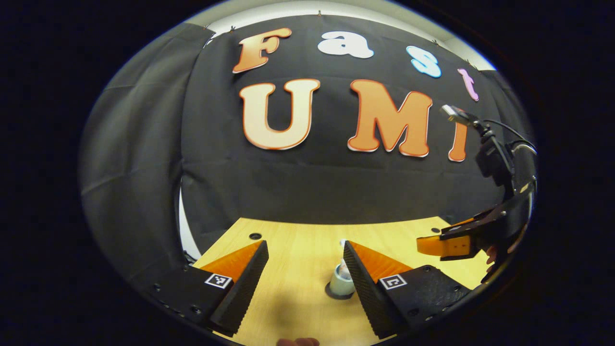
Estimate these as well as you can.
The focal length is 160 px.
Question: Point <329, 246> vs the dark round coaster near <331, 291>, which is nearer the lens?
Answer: I'd say the dark round coaster near <331, 291>.

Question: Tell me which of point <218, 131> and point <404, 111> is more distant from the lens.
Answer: That's point <218, 131>.

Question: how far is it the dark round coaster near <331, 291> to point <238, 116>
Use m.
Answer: It's about 0.798 m.

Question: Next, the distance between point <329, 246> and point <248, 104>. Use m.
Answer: Looks like 0.735 m.

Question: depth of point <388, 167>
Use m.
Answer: I'd estimate 0.577 m.

